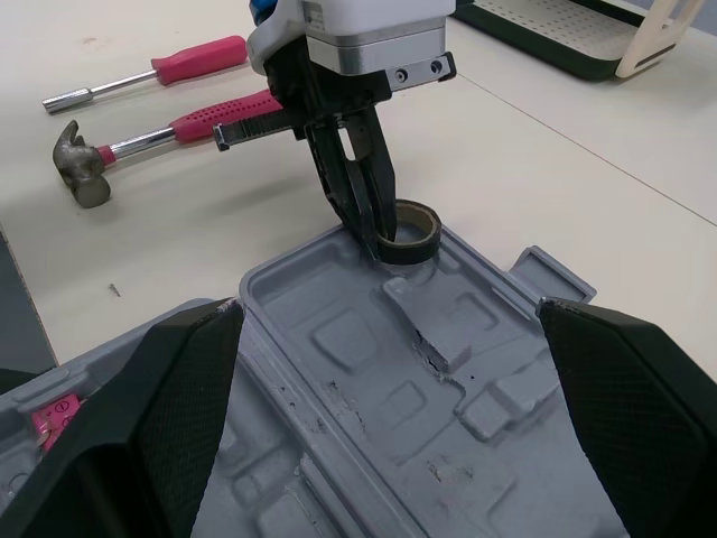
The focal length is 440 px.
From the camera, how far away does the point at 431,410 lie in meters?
0.194

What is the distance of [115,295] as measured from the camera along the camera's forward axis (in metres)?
0.230

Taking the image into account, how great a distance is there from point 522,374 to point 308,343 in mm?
101

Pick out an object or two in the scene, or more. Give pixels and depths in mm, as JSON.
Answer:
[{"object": "hammer", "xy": [168, 129], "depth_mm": 305}, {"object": "tape roll", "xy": [419, 244], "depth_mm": 221}, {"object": "pink-handled driver", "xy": [168, 64], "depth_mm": 356}]

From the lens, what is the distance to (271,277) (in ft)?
0.735

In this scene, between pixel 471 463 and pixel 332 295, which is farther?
pixel 332 295

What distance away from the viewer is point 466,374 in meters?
0.205

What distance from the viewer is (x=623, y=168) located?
33.5cm

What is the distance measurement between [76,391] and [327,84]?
0.168 meters

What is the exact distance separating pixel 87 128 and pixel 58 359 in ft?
0.648

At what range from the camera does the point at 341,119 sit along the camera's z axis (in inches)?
8.29

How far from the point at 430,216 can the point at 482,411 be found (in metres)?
0.104

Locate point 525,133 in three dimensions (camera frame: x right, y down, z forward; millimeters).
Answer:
(138, -115, 355)

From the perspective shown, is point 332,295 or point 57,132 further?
point 57,132

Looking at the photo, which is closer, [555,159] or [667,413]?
[667,413]

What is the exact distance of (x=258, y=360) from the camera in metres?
0.191

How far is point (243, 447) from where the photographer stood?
17.7cm

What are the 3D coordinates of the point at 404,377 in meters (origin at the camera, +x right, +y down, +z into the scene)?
(0.022, 0.048, 0.204)
